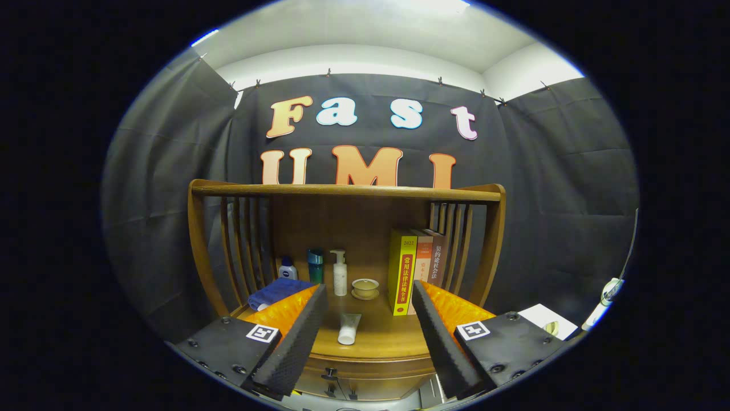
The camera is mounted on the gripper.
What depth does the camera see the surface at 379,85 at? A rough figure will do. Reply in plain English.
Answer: The camera's distance to the surface at 379,85 comes out to 80 cm.
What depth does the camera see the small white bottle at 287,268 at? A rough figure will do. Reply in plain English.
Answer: The camera's distance to the small white bottle at 287,268 comes out to 56 cm.
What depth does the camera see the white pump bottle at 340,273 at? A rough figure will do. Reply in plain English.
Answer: The camera's distance to the white pump bottle at 340,273 comes out to 56 cm.
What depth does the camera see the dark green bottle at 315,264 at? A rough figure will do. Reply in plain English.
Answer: The camera's distance to the dark green bottle at 315,264 comes out to 54 cm.
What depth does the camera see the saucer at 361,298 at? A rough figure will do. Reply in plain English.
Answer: The camera's distance to the saucer at 361,298 comes out to 53 cm.
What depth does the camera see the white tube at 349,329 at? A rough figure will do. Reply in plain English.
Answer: The camera's distance to the white tube at 349,329 comes out to 35 cm.
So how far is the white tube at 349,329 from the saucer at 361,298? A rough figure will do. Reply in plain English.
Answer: The estimated distance from the saucer at 361,298 to the white tube at 349,329 is 18 cm.
